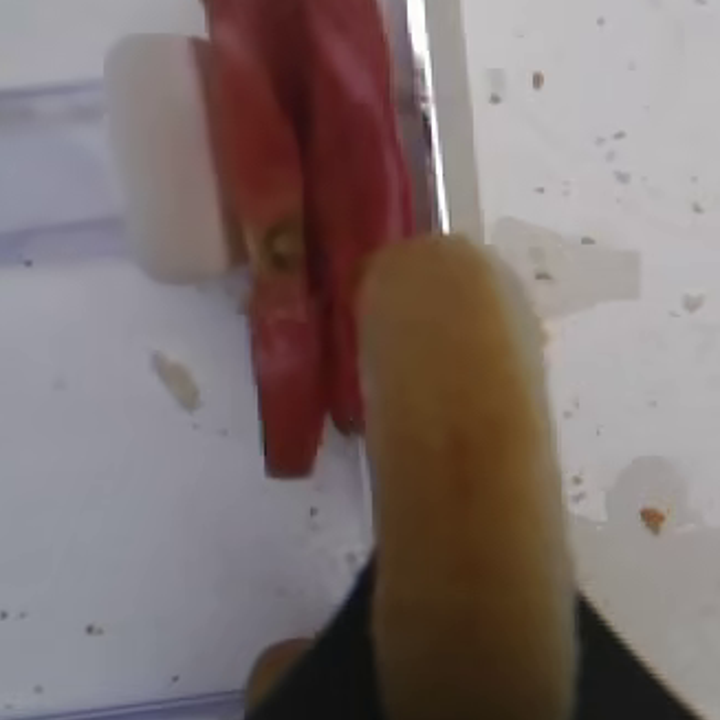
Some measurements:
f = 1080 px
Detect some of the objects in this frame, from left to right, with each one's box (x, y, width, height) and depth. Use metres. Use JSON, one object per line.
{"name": "white plastic piece", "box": [106, 35, 132, 249], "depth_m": 0.170}
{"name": "brown food piece", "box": [152, 350, 48, 64], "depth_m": 0.233}

